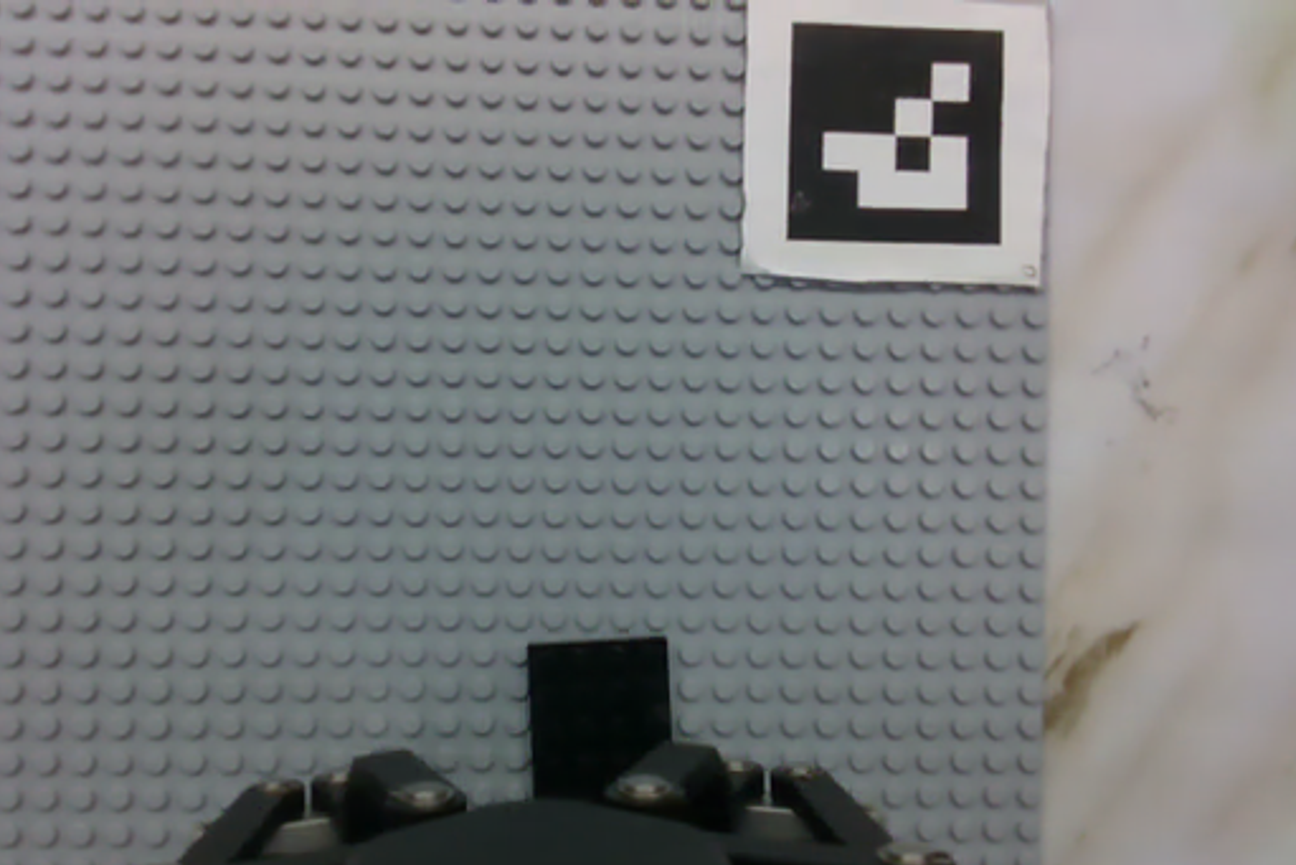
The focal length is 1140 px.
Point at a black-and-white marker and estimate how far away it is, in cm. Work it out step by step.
Pixel: (894, 84)
Edges: (746, 138), (1045, 144)
Size in the image = √((1045 - 746)² + (144 - 138)²) = 299 px
Physical size ≈ 7.1 cm
Distance from the camera = focal length × physical size / size in the image = 1140 × 7.1 / 299 = 27.1 cm
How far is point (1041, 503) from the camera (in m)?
0.272
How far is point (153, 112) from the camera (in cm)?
25.7
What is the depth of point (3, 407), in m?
0.253
